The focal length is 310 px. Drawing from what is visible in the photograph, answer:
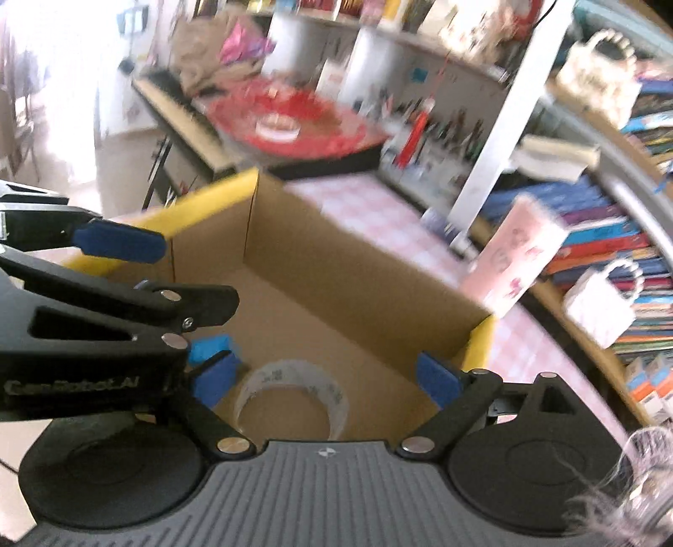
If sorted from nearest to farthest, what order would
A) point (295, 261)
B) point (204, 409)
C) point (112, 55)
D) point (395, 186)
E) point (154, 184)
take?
1. point (204, 409)
2. point (295, 261)
3. point (395, 186)
4. point (154, 184)
5. point (112, 55)

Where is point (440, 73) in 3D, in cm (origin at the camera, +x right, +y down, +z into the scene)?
(31.2, -55.6, 67.2)

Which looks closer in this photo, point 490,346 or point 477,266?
point 490,346

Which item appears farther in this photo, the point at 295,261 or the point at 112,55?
the point at 112,55

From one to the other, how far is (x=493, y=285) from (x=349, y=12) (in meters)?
0.711

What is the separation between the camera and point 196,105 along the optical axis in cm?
54.1

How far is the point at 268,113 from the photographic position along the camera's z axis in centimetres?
55.7

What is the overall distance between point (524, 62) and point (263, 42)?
0.799 meters

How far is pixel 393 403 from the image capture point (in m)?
0.273

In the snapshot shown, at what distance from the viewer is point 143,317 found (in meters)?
0.075

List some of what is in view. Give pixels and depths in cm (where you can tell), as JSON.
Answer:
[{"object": "clear tape roll", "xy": [290, 393]}, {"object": "open cardboard box", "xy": [336, 269], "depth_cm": 27.0}]

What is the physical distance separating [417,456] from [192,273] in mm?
256

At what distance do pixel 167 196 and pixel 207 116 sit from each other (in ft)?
2.293

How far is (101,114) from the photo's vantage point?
1.659m

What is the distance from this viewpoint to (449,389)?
0.322ft

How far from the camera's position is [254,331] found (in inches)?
11.43

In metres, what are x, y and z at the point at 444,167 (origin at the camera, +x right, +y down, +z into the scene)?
(0.265, -0.247, 0.628)

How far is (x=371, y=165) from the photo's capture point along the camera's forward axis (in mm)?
619
